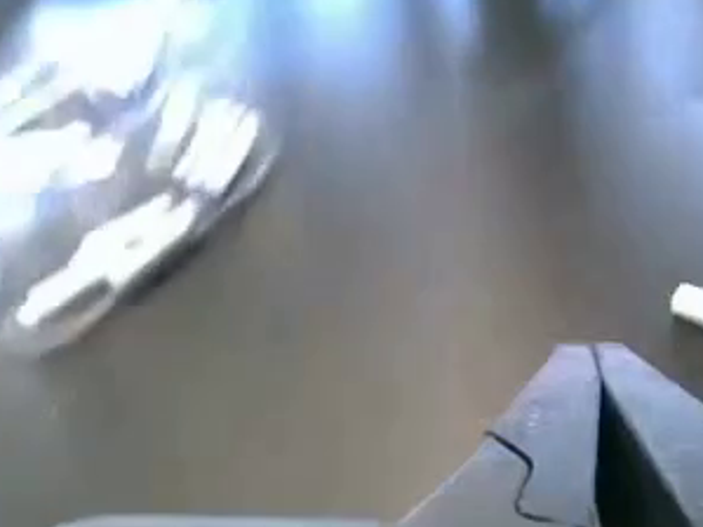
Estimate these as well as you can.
[INFO] the surface at (x=78, y=335) distance to camera (centimetres): 34.0
[INFO] deeper of the surface at (x=283, y=114) and the surface at (x=621, y=97): surface at (x=283, y=114)
[INFO] which farther the surface at (x=283, y=38) or the surface at (x=504, y=168): surface at (x=283, y=38)
[INFO] the surface at (x=135, y=347) depth estimate (centimetres): 32.5
